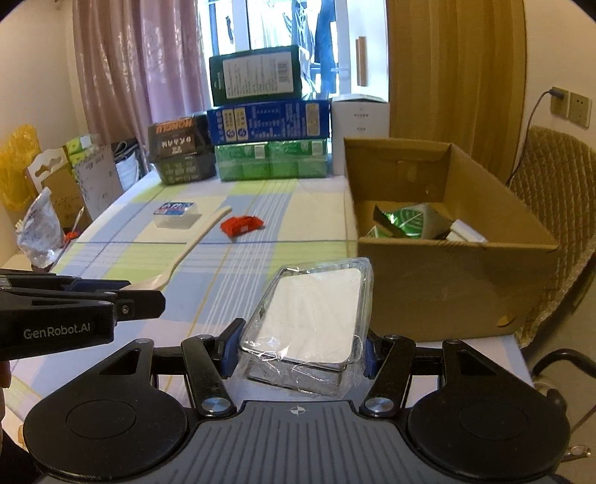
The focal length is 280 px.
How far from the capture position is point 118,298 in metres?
0.129

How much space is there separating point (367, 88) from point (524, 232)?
902mm

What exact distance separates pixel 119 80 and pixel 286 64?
1.531m

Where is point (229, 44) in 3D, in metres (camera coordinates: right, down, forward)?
(-0.427, -1.321, 1.315)

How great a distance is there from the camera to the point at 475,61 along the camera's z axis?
1.761ft

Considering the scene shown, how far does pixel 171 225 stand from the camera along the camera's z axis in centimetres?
48.9

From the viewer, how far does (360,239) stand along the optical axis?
7.88 inches

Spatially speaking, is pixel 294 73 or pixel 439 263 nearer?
pixel 439 263

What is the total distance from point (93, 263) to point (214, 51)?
1517mm

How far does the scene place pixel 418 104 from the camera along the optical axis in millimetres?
653

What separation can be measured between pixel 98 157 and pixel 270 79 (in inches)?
44.84

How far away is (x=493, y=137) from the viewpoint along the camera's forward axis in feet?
2.230

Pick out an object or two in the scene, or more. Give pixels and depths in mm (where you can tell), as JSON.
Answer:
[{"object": "open cardboard box", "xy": [457, 282], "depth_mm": 210}, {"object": "wicker chair", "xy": [555, 185]}]

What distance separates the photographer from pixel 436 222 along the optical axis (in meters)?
0.369

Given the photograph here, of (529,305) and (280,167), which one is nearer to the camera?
(529,305)

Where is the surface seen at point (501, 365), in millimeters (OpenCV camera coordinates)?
(218, 116, 223)

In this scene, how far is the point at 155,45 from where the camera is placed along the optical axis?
1.114 m

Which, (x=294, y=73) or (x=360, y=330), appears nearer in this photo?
(x=360, y=330)
